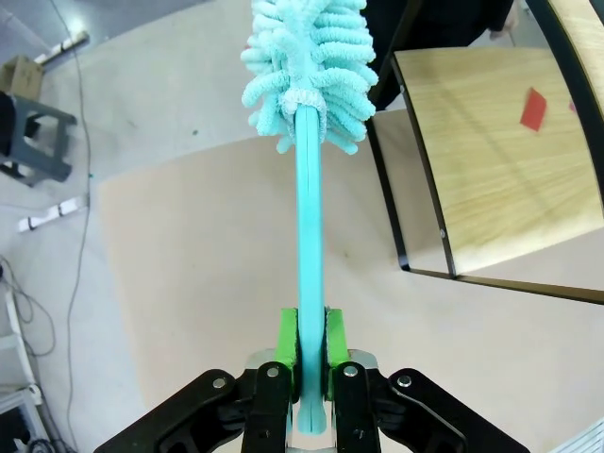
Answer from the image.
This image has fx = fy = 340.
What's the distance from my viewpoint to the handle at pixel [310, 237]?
Close to 0.131 meters.

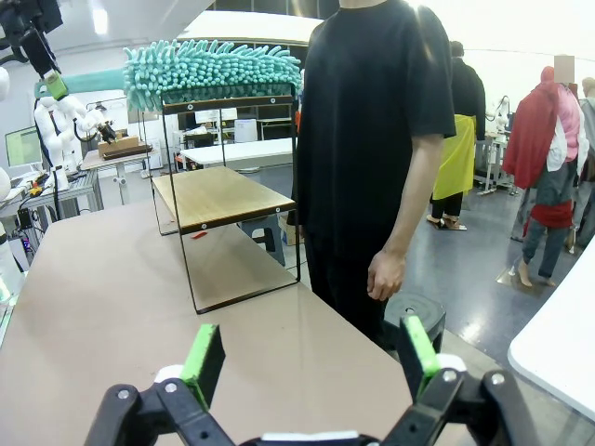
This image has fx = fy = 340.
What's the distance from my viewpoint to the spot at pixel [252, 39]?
Close to 5.986 meters.

